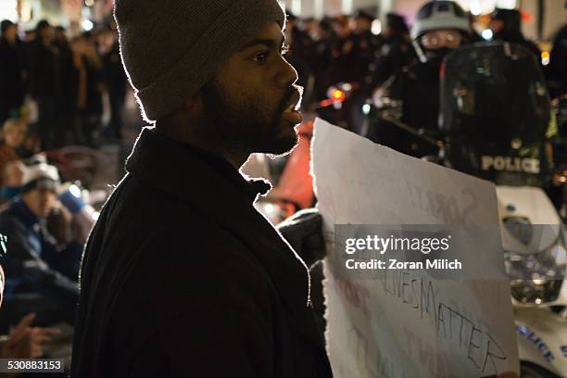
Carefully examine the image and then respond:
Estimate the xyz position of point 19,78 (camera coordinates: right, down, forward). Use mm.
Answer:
(-4355, -1829, 13211)

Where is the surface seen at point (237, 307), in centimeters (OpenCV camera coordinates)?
(-7, 18, 123)

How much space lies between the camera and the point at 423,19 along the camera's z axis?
6.09 m

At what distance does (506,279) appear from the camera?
4.97 feet

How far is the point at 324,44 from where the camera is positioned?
13.9 m

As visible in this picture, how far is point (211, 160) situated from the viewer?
147 centimetres

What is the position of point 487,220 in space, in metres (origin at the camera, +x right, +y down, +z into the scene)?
(0.38, 0.06, 1.50)

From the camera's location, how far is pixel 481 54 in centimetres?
413

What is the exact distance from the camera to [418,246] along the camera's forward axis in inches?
67.1

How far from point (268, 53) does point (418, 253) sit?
0.54m

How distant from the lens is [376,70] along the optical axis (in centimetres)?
955

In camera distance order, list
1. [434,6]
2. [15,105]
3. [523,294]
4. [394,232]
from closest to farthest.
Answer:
[394,232] < [523,294] < [434,6] < [15,105]

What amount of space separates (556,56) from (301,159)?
3.27 metres

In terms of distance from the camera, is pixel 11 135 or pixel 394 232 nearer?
pixel 394 232

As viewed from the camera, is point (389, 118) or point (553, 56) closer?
point (389, 118)

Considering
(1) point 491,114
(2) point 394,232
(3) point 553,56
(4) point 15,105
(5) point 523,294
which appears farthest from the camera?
(4) point 15,105

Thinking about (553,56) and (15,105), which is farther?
(15,105)

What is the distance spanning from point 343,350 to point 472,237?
0.70 meters

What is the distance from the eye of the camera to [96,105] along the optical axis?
47.4ft

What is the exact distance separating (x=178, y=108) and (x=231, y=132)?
0.11m

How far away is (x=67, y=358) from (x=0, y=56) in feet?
31.1

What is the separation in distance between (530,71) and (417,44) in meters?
2.18

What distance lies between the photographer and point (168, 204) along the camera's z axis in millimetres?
1382
